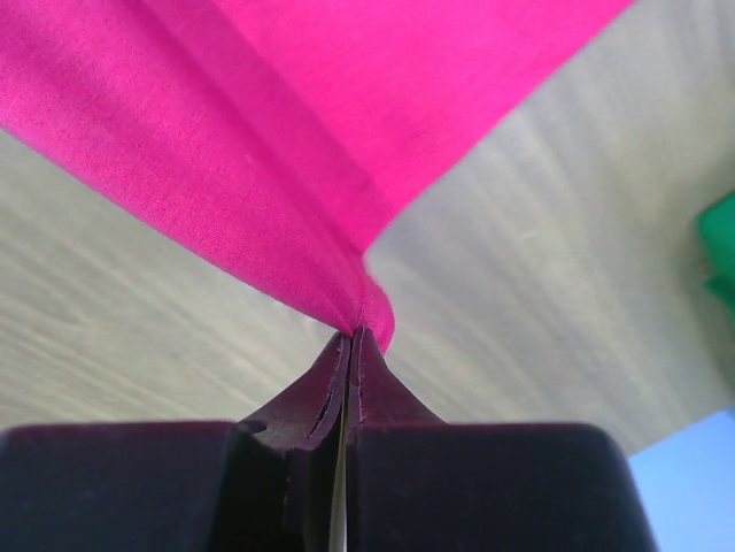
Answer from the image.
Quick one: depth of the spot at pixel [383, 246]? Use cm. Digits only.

20.9

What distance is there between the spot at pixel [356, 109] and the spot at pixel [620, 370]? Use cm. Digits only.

23.7

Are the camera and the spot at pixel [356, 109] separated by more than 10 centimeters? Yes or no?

Yes.

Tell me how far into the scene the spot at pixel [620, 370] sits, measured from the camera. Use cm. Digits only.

28.9

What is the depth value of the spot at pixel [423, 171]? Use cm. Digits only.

18.9

